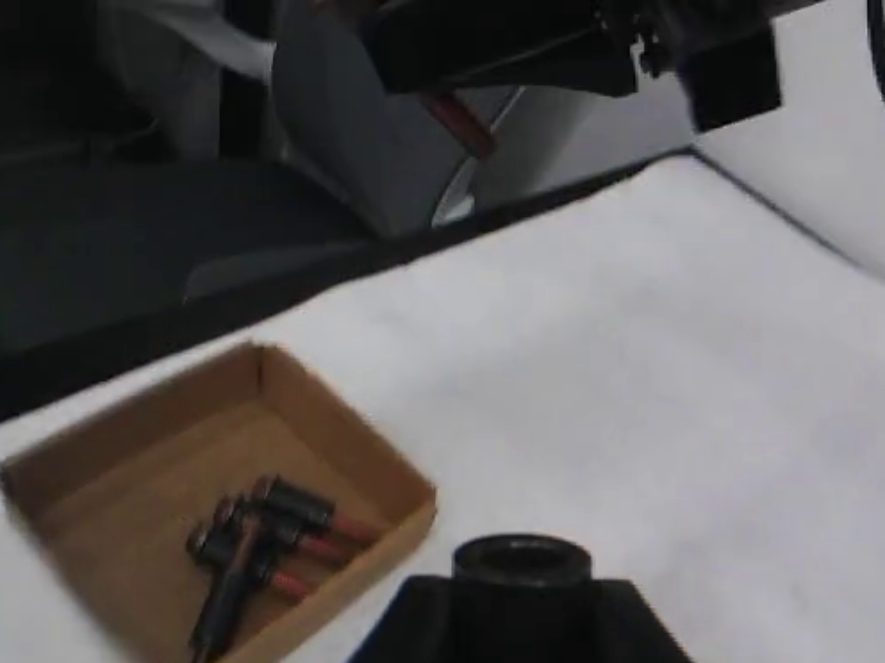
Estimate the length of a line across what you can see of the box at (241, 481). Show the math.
Real size ~ 16.4 cm
Edge pixels: (88, 604), (341, 401)
Size in the image = sqrt((341 - 88)**2 + (604 - 401)**2) = 324 px
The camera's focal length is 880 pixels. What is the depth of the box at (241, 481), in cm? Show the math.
Distance from the camera = focal length * real size / size in the image = 880 * 16.4 / 324 = 44.5 cm
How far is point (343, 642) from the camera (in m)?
0.444
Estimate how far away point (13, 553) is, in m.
0.435
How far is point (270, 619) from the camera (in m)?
0.440
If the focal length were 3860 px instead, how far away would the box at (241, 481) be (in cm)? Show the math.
Distance from the camera = focal length * real size / size in the image = 3860 * 16.4 / 324 = 195.4 cm
